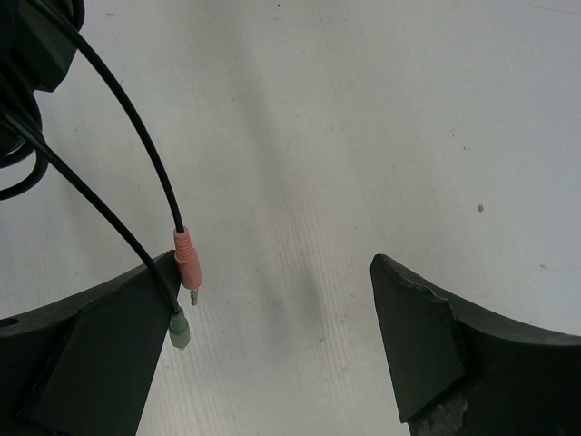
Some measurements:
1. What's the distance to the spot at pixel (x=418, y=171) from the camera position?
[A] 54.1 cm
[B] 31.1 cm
B
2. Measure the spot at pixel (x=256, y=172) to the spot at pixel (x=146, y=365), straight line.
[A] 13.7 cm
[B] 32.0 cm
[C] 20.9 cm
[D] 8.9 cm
C
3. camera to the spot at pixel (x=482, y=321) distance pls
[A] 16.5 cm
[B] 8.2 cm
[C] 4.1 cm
B
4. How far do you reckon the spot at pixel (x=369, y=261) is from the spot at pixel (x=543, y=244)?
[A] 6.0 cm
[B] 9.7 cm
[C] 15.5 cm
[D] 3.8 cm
C
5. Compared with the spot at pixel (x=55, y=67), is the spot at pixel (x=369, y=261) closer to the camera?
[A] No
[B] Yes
A
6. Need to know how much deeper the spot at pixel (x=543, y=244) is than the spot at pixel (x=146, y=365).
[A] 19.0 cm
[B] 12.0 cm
A
